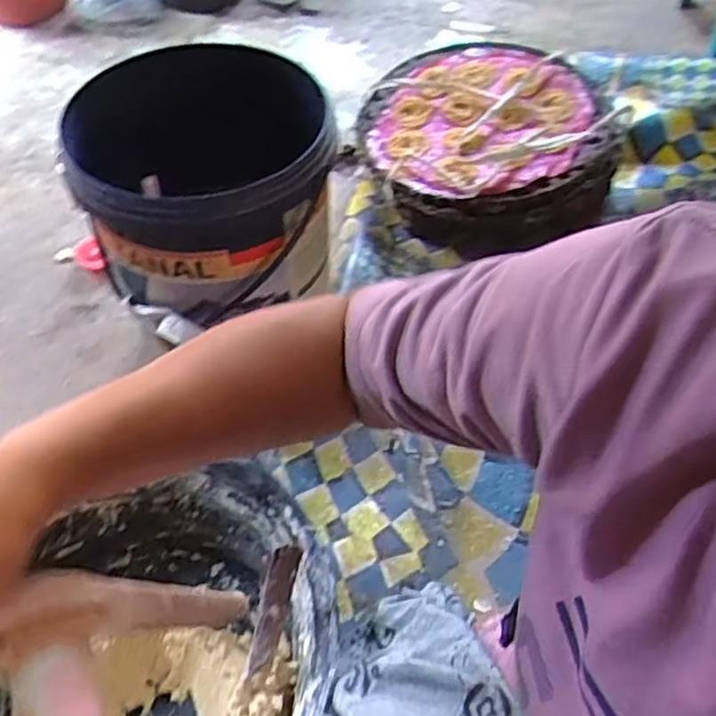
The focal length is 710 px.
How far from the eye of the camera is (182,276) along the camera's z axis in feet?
2.60

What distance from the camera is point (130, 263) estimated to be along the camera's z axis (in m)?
0.81

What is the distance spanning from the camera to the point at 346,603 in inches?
32.17

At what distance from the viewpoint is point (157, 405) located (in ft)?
1.08

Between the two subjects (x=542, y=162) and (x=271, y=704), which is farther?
(x=542, y=162)

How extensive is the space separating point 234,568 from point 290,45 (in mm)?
1235

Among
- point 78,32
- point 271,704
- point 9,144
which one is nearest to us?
point 271,704

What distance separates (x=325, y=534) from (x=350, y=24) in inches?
48.64

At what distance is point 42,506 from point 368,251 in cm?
90.7

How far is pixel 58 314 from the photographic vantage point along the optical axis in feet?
3.69

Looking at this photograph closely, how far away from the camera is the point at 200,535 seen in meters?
0.83

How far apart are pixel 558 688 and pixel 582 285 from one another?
178mm

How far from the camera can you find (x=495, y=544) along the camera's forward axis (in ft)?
2.79

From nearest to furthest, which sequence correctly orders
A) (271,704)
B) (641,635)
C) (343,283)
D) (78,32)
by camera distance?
(641,635) < (271,704) < (343,283) < (78,32)

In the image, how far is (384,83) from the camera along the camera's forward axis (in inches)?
49.65

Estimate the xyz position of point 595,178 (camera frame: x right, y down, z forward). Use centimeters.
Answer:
(38.3, -29.0, 115.0)

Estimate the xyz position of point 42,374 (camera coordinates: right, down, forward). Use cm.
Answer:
(-47.5, 2.5, 107.2)

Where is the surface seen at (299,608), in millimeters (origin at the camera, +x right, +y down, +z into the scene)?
(-58, 249, 711)

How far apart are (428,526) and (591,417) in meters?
0.64

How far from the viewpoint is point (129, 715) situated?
749mm

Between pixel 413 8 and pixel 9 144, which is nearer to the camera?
pixel 9 144

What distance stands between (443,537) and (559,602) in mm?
555

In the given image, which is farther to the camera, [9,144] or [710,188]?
[9,144]
